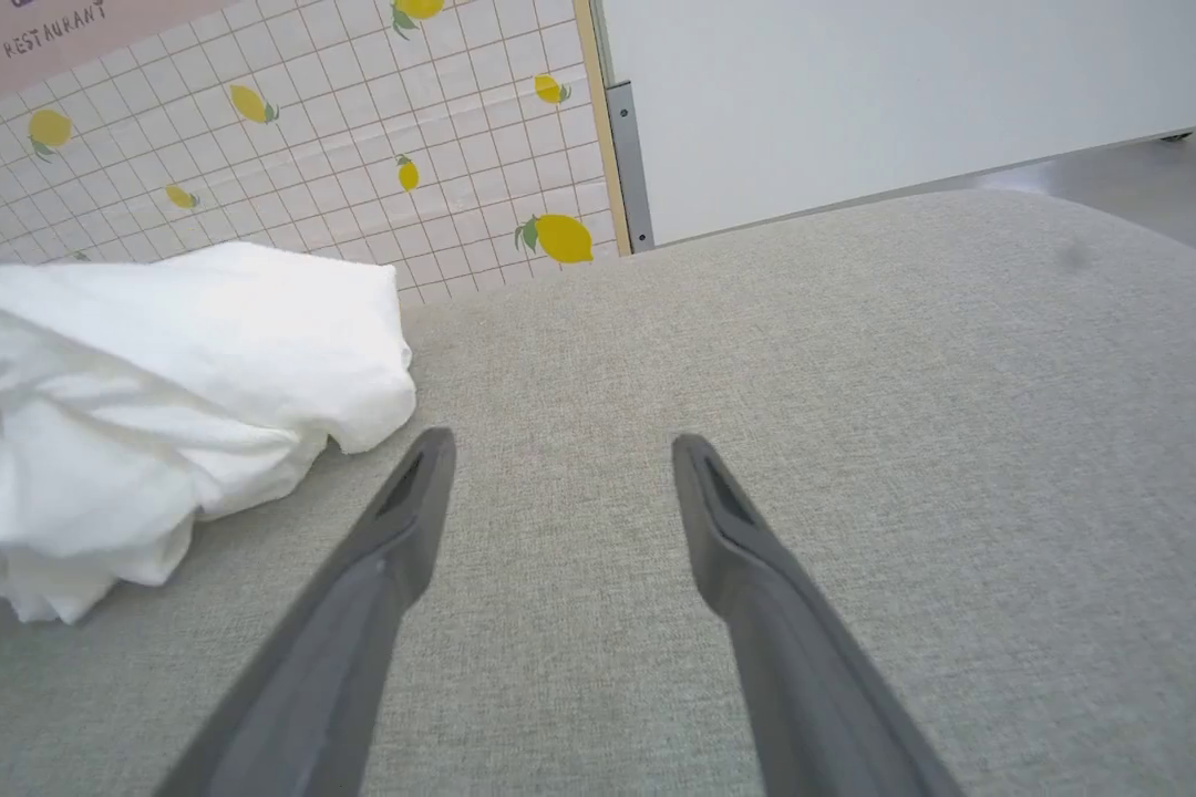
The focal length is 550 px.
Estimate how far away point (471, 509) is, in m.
0.206
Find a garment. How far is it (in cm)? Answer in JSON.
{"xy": [112, 411], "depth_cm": 20.1}
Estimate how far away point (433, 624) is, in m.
0.171
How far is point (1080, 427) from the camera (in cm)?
18.9
